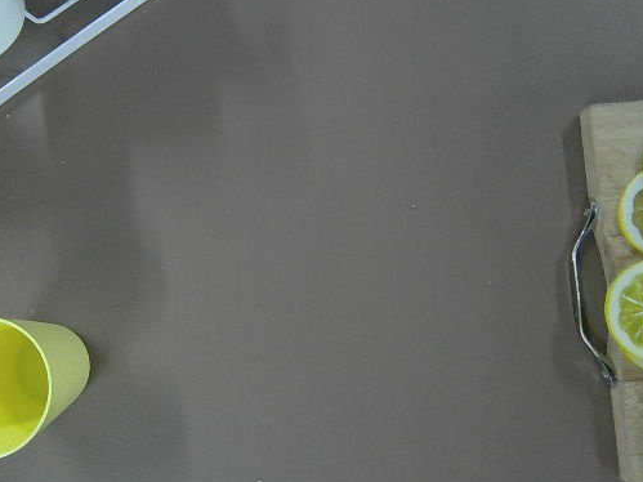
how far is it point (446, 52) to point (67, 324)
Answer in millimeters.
About 315 millimeters, straight-line.
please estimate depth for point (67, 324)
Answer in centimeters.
Looks like 39.6 centimeters.
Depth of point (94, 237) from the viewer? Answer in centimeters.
Its depth is about 40.0 centimeters.
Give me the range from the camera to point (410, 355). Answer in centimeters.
39.6 centimeters, roughly.
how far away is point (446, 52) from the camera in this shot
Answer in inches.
Approximately 16.1 inches.
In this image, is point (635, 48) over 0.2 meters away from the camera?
Yes
